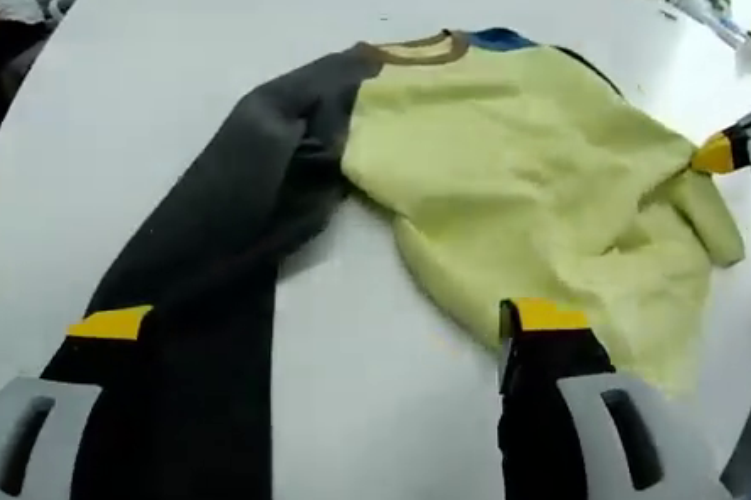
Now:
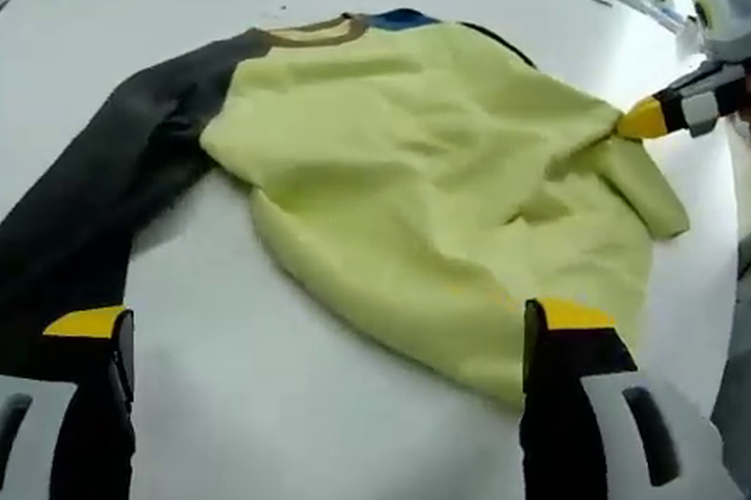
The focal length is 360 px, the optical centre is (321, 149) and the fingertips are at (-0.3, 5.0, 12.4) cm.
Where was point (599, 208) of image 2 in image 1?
[674, 238]
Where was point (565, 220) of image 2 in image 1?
[648, 249]
